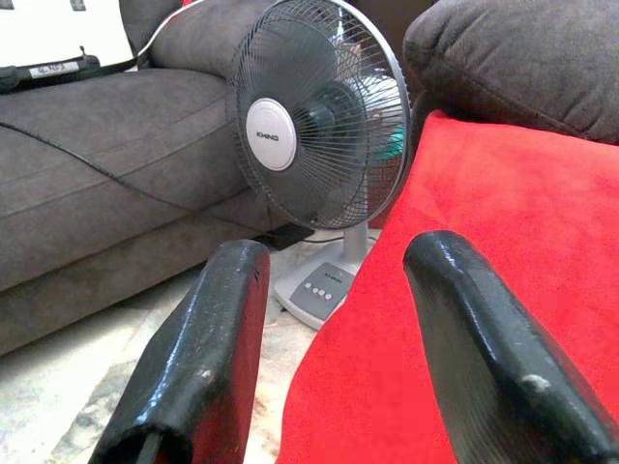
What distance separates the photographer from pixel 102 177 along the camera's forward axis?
62.3 cm

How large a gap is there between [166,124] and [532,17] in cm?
55.8

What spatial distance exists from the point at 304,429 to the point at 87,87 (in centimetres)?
68.0

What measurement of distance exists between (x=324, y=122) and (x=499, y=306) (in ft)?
1.58

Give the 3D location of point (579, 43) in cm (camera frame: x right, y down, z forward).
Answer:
(20.3, -14.2, 29.5)

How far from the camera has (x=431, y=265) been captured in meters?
0.09

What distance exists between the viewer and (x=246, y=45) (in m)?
0.59

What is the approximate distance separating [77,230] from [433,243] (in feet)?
2.19

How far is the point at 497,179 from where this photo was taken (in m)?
0.31

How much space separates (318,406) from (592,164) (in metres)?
0.30

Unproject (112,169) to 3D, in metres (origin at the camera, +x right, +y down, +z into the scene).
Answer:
(-0.319, -0.099, 0.629)

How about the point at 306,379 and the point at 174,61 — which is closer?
the point at 306,379

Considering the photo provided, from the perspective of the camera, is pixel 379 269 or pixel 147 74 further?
pixel 147 74

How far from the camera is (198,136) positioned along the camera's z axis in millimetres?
697

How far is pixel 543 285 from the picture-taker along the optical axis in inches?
10.30

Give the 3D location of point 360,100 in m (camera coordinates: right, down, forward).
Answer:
(0.062, -0.166, 0.496)

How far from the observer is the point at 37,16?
0.79 m

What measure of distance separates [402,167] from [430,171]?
15.6cm

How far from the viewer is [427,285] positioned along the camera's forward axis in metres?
0.09

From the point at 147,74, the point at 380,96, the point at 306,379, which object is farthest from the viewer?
the point at 147,74

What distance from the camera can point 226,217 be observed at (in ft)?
2.68

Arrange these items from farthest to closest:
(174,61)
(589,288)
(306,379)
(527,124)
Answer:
1. (174,61)
2. (306,379)
3. (527,124)
4. (589,288)

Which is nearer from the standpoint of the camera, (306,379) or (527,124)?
(527,124)
